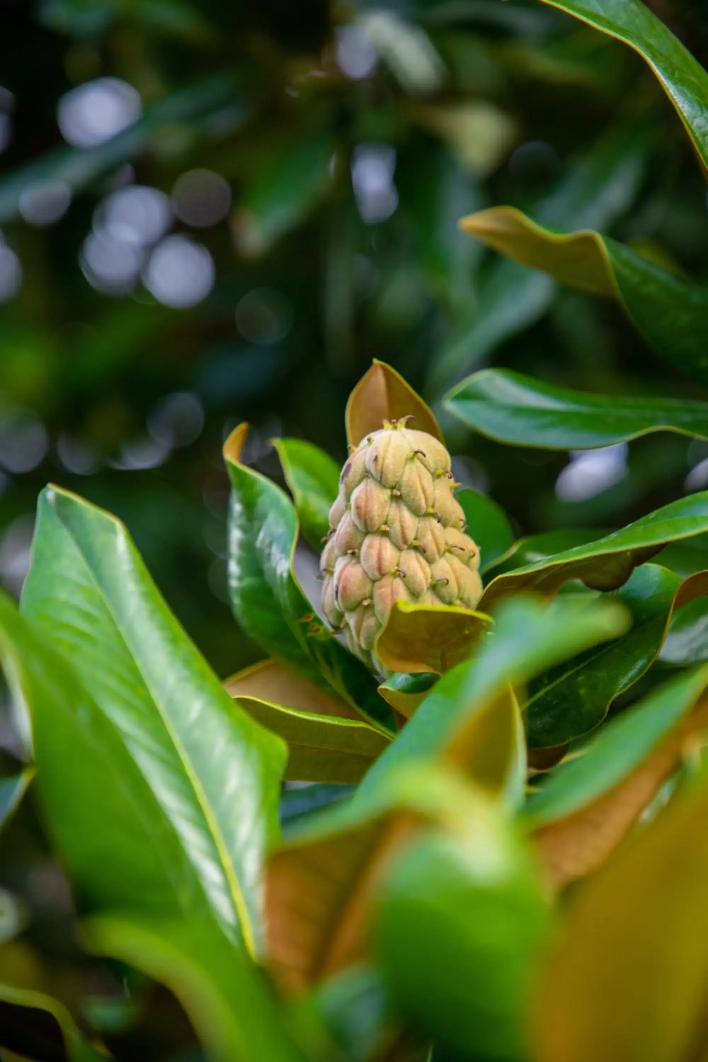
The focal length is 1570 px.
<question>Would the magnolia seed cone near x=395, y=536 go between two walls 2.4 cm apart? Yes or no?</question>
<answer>No.</answer>
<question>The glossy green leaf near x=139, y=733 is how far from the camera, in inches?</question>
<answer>18.4 in or so.</answer>
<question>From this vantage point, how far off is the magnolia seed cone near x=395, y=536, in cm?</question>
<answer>About 53.0 cm.</answer>
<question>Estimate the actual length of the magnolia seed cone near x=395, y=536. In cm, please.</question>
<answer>Maybe 8.6 cm.</answer>
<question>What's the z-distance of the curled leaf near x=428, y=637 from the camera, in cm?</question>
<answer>50.0 cm or so.</answer>
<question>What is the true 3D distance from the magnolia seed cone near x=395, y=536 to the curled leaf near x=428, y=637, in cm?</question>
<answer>The distance is about 4.5 cm.</answer>
